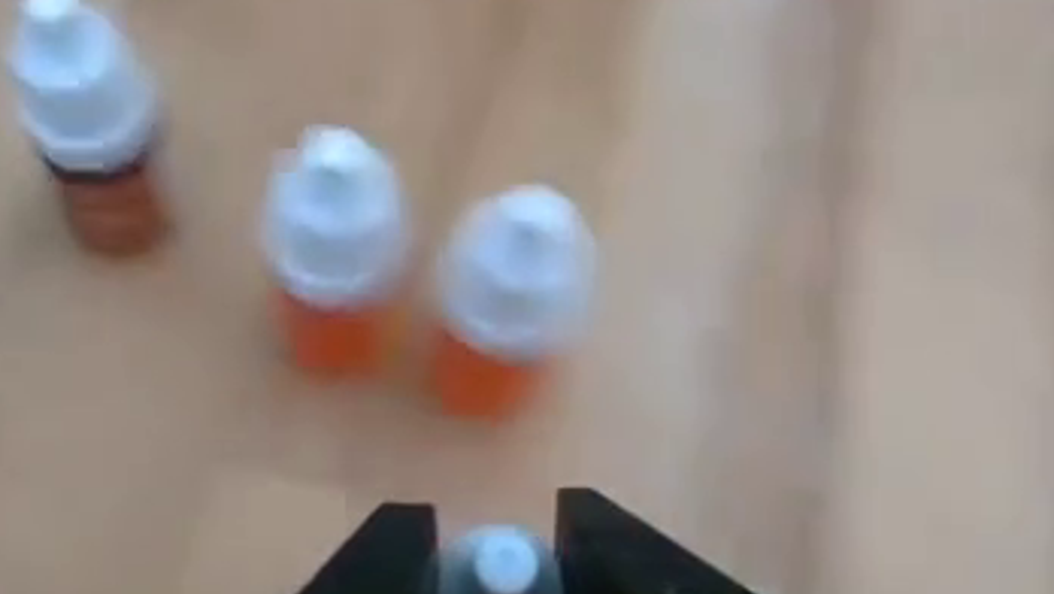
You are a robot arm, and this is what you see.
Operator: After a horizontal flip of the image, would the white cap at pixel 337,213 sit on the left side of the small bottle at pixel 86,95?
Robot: Yes
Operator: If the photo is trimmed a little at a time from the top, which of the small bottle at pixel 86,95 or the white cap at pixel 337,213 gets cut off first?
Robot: The small bottle
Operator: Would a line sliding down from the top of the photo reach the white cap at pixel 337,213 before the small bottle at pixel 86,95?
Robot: No
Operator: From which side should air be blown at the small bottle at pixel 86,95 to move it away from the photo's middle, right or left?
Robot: Right
